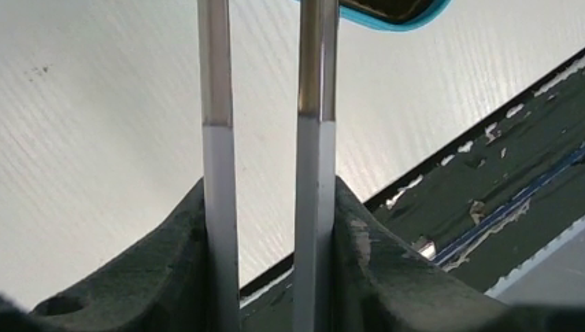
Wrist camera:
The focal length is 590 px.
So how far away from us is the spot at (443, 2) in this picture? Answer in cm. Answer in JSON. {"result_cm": 18.9}
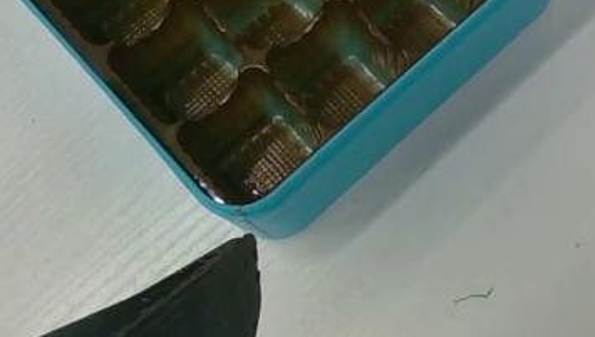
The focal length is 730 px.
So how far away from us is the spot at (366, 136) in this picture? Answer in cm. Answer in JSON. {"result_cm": 27.8}
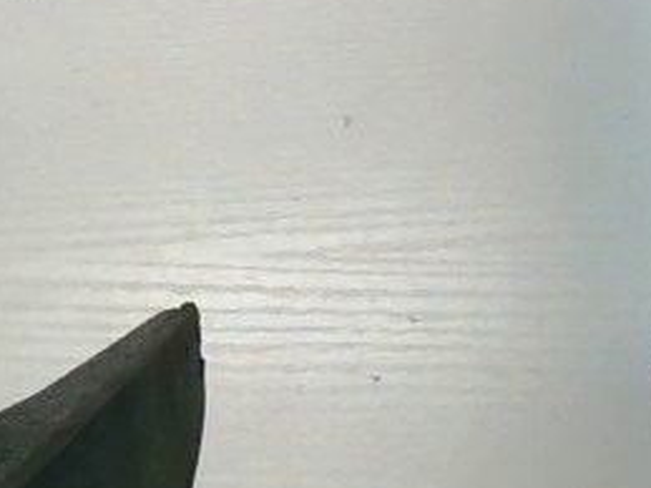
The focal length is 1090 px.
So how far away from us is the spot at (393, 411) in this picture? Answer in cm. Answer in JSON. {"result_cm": 32.1}
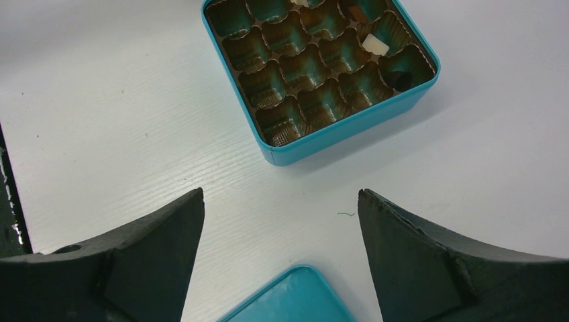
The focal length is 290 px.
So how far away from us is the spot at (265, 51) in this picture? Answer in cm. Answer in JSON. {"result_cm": 30.8}
